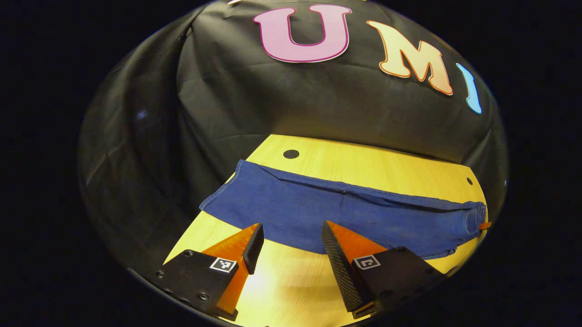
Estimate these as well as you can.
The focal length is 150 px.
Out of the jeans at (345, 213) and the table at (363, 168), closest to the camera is the jeans.
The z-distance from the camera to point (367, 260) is 0.06 m.
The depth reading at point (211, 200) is 0.34 m.
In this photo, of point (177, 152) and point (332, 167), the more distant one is point (177, 152).
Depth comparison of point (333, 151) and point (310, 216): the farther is point (333, 151).
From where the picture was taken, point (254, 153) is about 0.54 m away.
